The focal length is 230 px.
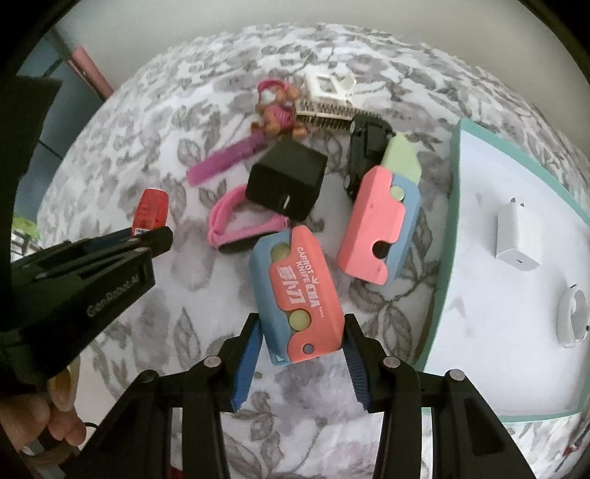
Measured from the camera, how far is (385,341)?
0.135m

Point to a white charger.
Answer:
[516, 236]

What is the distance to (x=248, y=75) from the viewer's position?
0.228 metres

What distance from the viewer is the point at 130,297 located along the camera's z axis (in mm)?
70

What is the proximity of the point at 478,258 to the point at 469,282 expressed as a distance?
0.072 ft

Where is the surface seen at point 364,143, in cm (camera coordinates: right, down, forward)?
(4.7, -8.3, 14.2)

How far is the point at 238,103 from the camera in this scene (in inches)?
8.38

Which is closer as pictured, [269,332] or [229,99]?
[269,332]

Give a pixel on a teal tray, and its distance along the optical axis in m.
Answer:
[448, 228], 0.135 m

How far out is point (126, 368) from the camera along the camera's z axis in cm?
15.3

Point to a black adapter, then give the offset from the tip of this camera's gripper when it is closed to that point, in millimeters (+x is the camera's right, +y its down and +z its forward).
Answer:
(288, 181), offset (-7, -82, -5)

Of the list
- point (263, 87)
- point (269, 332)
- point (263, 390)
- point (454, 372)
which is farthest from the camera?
point (263, 87)

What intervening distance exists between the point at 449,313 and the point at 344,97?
0.662 feet

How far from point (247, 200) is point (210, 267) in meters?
0.060

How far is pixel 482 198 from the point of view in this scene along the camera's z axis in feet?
0.472

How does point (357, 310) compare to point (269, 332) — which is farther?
point (357, 310)

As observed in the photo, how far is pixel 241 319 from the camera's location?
15.2 cm

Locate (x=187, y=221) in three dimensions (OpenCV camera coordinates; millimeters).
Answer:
(-98, -33, 179)

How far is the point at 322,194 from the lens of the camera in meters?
0.167

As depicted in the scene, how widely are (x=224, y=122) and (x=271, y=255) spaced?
0.628ft
